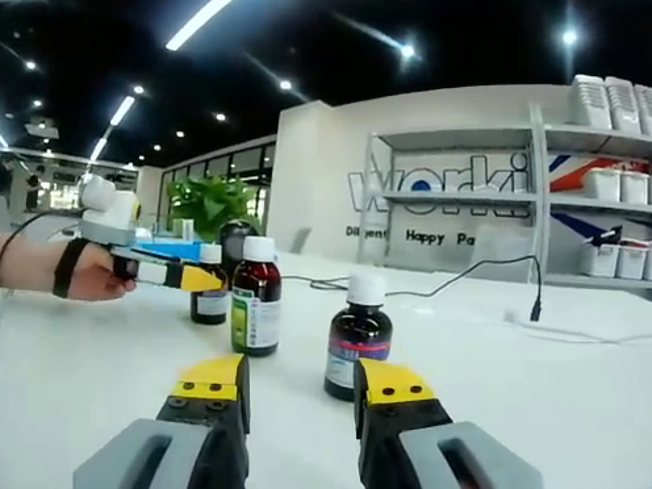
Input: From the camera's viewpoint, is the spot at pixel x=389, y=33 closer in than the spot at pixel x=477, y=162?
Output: yes
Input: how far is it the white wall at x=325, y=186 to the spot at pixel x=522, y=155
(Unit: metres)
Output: The distance of the white wall at x=325, y=186 from the spot at pixel x=522, y=155 is about 2.25 m.
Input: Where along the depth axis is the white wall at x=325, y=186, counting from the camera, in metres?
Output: The z-distance from the camera to the white wall at x=325, y=186 is 3.30 m.
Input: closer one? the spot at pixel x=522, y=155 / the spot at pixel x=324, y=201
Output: Looking at the spot at pixel x=522, y=155 and the spot at pixel x=324, y=201, the camera sits closer to the spot at pixel x=522, y=155.
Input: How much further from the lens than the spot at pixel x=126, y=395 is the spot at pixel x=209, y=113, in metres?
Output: The additional distance from the camera to the spot at pixel x=209, y=113, beyond the spot at pixel x=126, y=395, is 3.64 m.
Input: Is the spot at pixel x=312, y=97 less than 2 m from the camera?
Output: no
